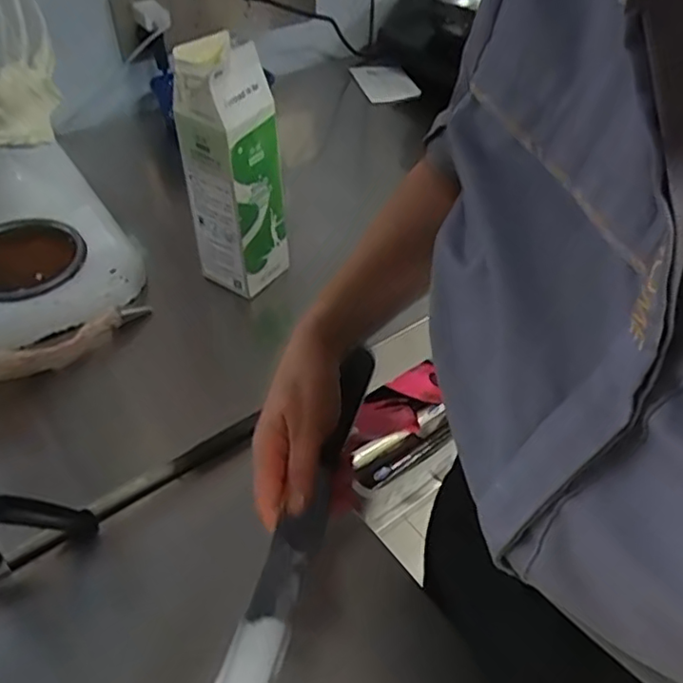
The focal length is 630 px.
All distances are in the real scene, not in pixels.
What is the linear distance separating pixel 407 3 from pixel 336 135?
27.3 cm

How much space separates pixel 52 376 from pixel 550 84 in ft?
1.782

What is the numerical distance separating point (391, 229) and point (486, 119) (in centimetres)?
18.0

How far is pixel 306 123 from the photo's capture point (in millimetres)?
1170

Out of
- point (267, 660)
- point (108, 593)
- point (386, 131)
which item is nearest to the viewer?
point (267, 660)

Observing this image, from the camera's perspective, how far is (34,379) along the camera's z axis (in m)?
0.614

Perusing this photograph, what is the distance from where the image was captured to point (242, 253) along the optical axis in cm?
65.1

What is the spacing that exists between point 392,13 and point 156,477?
965 mm

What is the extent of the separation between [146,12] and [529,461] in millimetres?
845

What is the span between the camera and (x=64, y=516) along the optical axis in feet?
1.556

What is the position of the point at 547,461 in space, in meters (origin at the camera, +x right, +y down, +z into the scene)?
(0.074, 0.043, 0.228)

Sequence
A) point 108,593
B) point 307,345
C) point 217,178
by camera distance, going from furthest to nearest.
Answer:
1. point 217,178
2. point 108,593
3. point 307,345

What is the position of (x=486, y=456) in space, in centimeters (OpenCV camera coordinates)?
(5.9, 4.7, 25.8)

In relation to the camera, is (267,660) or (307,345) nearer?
(267,660)

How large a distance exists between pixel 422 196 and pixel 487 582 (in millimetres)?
276

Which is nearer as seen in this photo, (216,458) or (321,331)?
(321,331)

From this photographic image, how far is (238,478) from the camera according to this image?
584 millimetres

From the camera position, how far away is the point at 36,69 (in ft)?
1.634

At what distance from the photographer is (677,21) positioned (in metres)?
0.163

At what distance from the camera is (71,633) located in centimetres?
51.5

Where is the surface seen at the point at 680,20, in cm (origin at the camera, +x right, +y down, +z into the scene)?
(8.7, -8.3, 16.3)

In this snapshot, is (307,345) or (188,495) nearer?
(307,345)

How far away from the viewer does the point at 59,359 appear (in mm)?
622
